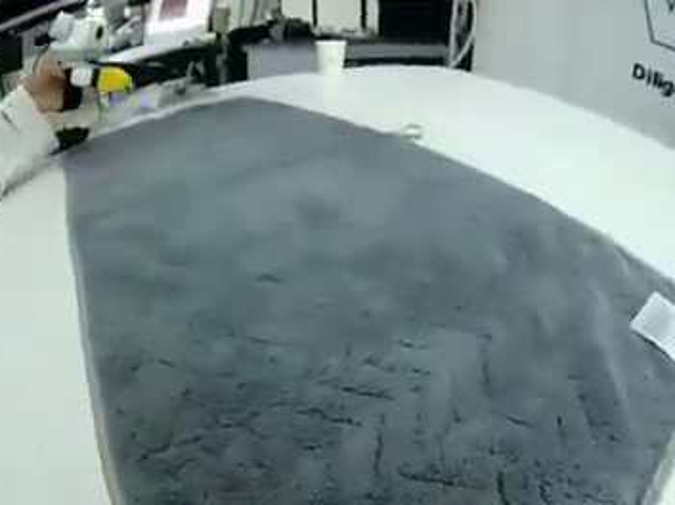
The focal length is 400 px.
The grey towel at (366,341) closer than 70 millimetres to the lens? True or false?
false

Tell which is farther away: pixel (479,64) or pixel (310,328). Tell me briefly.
For pixel (479,64) versus pixel (310,328), the deeper object is pixel (479,64).

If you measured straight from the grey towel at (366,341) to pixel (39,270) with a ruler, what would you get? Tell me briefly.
The distance of the grey towel at (366,341) from pixel (39,270) is about 252 millimetres.

